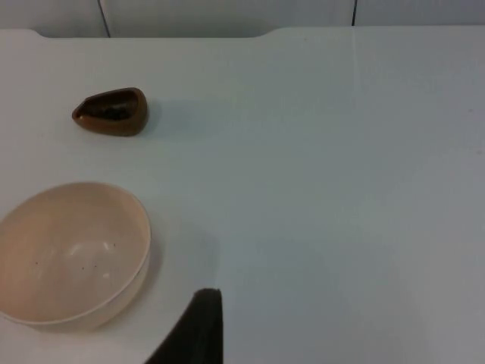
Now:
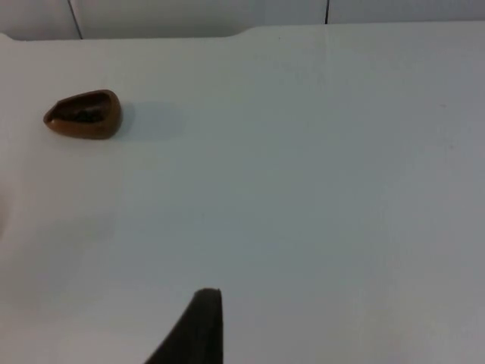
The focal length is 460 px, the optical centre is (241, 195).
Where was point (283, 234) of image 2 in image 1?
[306, 236]
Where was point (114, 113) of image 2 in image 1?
[141, 111]
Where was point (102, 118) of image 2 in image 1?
[129, 116]
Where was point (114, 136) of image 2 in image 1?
[139, 133]
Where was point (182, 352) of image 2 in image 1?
on the gripper
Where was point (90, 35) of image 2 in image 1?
[118, 33]
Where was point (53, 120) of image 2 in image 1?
[81, 117]
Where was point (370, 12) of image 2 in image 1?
[398, 14]
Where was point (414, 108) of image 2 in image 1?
[442, 112]
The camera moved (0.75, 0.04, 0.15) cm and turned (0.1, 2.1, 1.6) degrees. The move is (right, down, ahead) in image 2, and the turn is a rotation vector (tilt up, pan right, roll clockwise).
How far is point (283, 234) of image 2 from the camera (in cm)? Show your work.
Same point in image 1: (306, 236)
Lens distortion: small
Corrected for the turn = (306, 236) rotated by (-0.1, -2.1, -1.6) degrees = (290, 235)
Shift in x = 290 − 283 = 7 px, too small to triangulate
Depth ≈ 47.1 cm
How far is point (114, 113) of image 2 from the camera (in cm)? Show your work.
Same point in image 1: (141, 111)
Lens distortion: small
Corrected for the turn = (141, 111) rotated by (-0.1, -2.1, -1.6) degrees = (121, 114)
Shift in x = 121 − 114 = 7 px, too small to triangulate
Depth ≈ 57.4 cm
